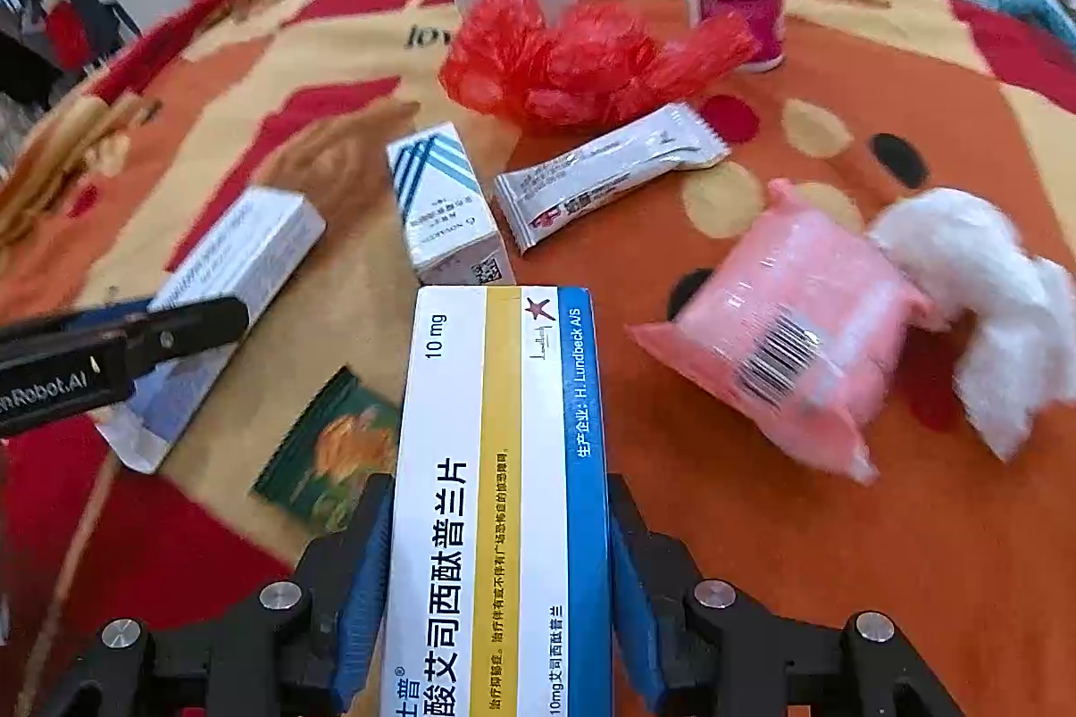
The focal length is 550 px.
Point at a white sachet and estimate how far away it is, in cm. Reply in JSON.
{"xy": [605, 172], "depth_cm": 18.5}
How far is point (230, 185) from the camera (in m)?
0.281
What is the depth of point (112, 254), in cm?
29.0
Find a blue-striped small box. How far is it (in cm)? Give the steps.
Position in the image: (444, 204)
Edge pixels: (404, 229), (486, 200)
Span in the image = sqrt((486 - 404)**2 + (229 - 200)**2) = 87 px
True span ~ 2.8 cm
Distance from the camera = focal length * true span / span in the image = 550 * 2.8 / 87 = 17.7 cm
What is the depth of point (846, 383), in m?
0.111
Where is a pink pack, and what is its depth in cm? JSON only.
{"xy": [792, 332], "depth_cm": 12.2}
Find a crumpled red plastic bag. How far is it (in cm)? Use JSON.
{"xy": [579, 61], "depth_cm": 18.6}
